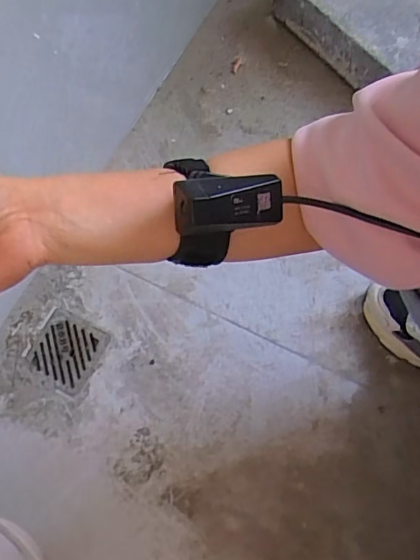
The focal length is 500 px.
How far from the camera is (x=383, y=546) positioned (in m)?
0.66

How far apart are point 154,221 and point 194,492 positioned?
476mm

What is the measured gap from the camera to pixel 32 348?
0.73 meters

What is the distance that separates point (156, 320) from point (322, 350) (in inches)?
9.59

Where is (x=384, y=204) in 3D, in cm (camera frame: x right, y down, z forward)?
(10.8, -4.6, 30.0)

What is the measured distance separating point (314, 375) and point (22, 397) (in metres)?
0.41

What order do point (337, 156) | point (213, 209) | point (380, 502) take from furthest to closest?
point (380, 502)
point (337, 156)
point (213, 209)

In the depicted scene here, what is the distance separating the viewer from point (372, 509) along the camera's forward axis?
2.213ft

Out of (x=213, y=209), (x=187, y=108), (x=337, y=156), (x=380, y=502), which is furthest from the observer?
(x=187, y=108)

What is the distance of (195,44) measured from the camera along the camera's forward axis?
90.1 centimetres

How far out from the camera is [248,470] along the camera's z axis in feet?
2.25

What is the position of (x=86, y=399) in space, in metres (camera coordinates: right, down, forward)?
(-0.170, 0.163, 0.713)

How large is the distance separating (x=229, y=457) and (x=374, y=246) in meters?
0.45

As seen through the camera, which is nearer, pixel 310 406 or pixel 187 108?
pixel 310 406

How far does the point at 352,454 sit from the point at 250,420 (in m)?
0.14

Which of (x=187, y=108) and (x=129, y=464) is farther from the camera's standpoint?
(x=187, y=108)

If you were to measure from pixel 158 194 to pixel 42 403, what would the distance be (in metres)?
0.49

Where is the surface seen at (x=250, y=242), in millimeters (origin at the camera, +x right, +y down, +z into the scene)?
(31, -28, 366)

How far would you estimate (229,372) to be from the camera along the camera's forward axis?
28.37 inches

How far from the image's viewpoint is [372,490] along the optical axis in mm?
681

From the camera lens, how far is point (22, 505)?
67.8cm

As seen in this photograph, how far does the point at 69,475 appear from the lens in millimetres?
687
